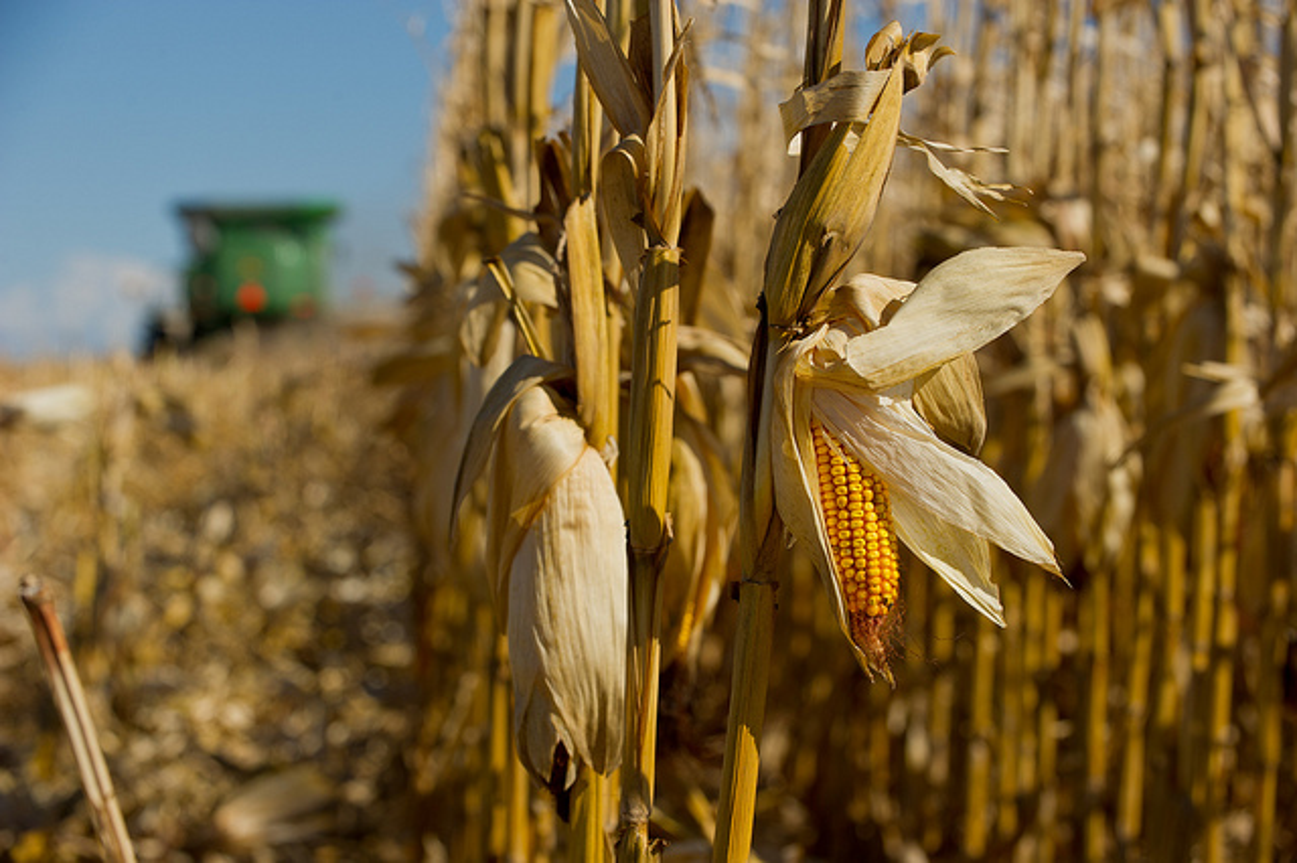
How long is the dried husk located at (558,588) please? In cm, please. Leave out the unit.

24.6

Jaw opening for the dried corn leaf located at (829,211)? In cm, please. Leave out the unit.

4.8

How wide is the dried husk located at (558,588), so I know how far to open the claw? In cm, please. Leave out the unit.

7.7

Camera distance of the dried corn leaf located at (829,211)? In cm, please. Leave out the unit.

76.4

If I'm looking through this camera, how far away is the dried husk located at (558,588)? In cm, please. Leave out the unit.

80.3

